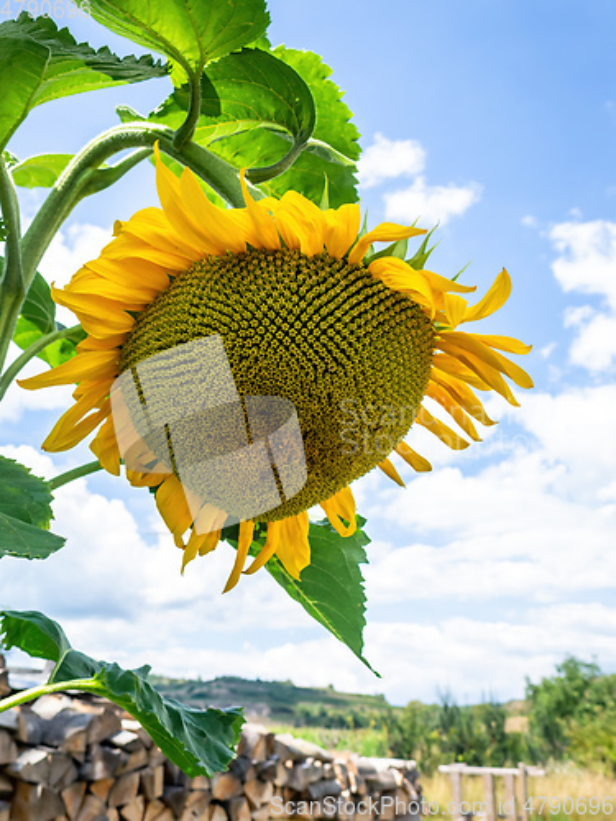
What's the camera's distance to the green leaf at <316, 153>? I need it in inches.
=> Around 38.9in
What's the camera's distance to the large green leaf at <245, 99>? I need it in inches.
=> Around 35.9in
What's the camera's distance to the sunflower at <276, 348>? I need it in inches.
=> Around 30.0in
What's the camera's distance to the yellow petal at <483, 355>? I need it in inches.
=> Around 32.1in
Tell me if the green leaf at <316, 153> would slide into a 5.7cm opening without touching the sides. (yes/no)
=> No
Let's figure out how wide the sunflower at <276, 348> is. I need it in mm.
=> Around 313mm
